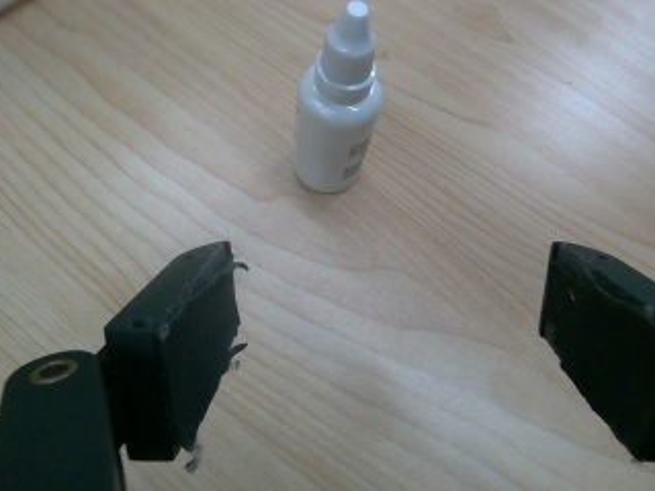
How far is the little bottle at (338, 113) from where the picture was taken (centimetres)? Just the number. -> 15.1
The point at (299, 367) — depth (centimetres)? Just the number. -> 16.7
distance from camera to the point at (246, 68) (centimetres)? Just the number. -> 21.9
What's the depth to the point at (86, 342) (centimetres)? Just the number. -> 16.4
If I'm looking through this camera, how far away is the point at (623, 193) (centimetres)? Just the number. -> 21.2
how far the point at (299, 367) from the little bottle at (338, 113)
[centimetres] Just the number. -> 9.3
